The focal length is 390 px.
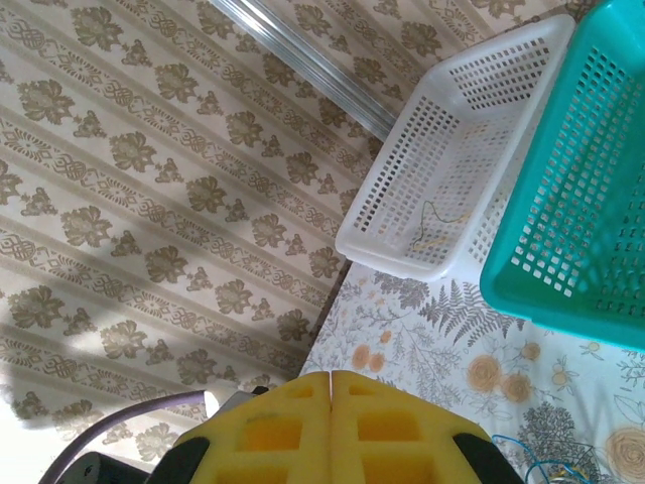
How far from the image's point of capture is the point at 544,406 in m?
0.361

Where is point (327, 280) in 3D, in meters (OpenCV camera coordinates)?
(0.003, 0.081, 0.821)

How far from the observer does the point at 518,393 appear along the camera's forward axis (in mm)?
385

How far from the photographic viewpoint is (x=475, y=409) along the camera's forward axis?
413 millimetres

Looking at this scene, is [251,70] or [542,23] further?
[251,70]

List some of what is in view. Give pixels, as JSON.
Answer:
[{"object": "thin tan cord", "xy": [436, 242]}]

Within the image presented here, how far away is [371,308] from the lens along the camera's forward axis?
25.21 inches

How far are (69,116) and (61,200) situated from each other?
5.12 inches

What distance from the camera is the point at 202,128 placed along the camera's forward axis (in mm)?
693

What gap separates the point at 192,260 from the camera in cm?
69.8

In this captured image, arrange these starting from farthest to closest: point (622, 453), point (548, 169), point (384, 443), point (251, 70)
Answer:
point (251, 70) → point (548, 169) → point (622, 453) → point (384, 443)

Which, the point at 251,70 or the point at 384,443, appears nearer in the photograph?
the point at 384,443

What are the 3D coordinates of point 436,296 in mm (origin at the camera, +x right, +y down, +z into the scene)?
(152, 76, 538)

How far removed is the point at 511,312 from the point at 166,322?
0.569 meters

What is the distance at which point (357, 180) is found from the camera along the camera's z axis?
33.17 inches

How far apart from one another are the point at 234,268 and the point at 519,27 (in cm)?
58.1

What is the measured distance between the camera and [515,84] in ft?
1.814

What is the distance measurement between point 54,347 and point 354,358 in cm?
46.9
